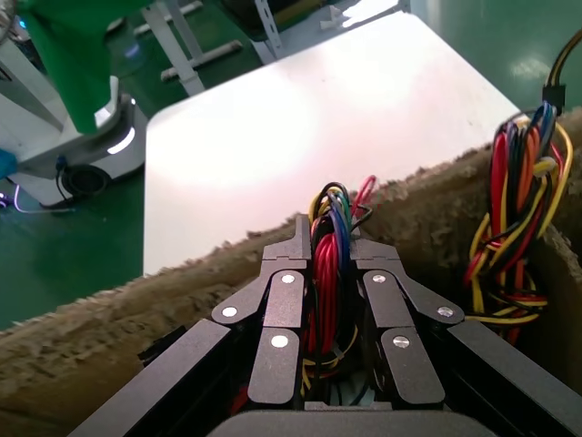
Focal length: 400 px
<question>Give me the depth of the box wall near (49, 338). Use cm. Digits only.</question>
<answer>19.1</answer>
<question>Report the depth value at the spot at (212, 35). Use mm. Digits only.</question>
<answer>2488</answer>
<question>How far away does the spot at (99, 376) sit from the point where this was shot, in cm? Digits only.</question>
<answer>21.5</answer>
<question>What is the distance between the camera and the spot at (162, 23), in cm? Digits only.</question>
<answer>119.1</answer>
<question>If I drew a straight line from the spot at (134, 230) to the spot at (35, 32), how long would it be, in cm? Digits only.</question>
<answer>83.5</answer>
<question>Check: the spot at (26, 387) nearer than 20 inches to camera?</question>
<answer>yes</answer>
